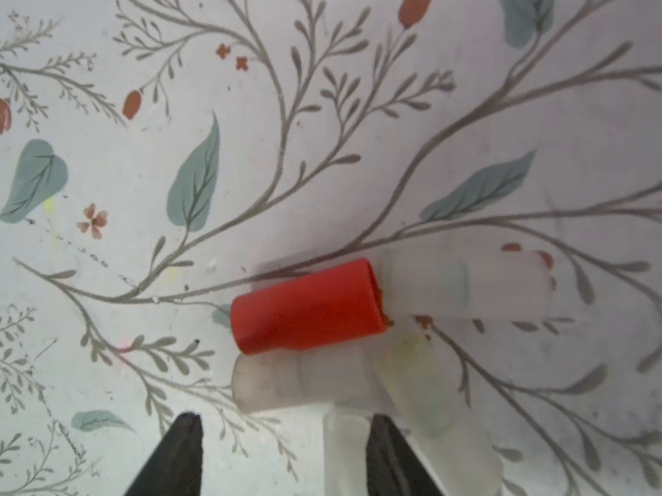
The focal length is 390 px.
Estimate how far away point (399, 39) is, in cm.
10.1
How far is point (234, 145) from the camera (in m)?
0.114
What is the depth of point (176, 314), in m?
0.124
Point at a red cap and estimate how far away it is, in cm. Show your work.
Location: (321, 308)
Opposite edges: (231, 328), (380, 293)
Apparent size = sqrt((380 - 231)**2 + (328 - 293)**2) = 153 px
Physical size ~ 4.0 cm
Distance = focal length * physical size / apparent size = 390 * 4.0 / 153 = 10.2 cm
